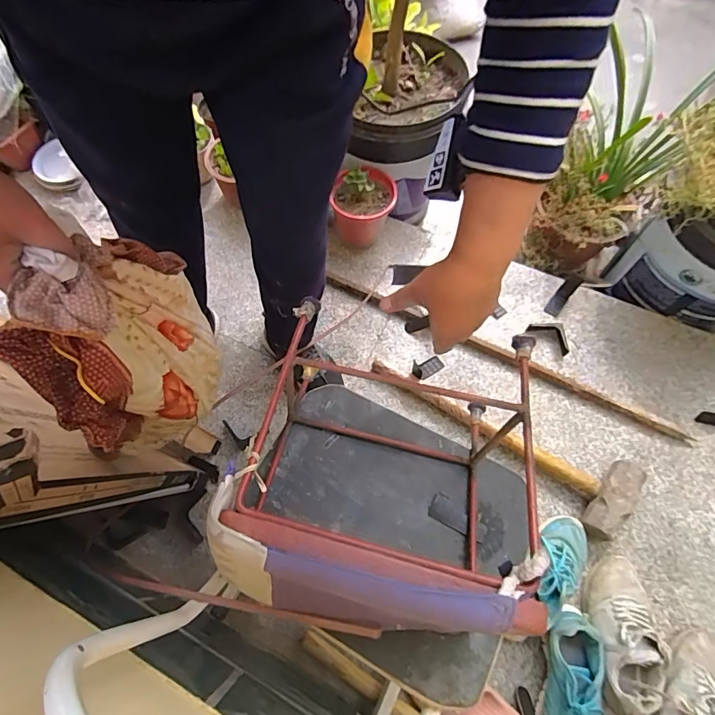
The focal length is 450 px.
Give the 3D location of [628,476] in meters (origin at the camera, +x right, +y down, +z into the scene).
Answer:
(0.537, 0.244, 0.970)

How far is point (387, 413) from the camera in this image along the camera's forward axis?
2.210 ft

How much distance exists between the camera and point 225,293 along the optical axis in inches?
45.93

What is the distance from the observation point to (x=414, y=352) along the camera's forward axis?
3.655 ft

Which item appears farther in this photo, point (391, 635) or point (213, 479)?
point (213, 479)

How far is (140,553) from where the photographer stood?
86.7 centimetres

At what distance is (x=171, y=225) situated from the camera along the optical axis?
0.624 metres

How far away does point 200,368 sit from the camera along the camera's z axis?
55.3 cm

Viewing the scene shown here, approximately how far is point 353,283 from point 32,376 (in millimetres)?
900

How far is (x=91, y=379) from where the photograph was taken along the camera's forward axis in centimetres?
35.7

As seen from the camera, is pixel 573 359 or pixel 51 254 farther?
pixel 573 359

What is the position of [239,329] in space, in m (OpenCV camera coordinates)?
(-0.310, -0.071, 1.120)

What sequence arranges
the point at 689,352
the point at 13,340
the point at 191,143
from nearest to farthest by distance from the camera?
1. the point at 13,340
2. the point at 191,143
3. the point at 689,352

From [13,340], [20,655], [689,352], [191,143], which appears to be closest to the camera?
[13,340]

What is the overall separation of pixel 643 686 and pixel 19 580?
97.4 cm

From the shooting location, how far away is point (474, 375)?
1.109 metres

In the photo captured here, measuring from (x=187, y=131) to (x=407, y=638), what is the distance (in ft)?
2.438

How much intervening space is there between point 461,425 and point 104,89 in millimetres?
885

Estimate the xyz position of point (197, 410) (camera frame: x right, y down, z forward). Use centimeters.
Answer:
(-21.8, 7.2, 57.5)

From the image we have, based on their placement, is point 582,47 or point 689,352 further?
point 689,352

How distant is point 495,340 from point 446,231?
0.439 m

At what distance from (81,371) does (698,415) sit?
1.233 metres

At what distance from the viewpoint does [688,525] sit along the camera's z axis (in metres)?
0.992
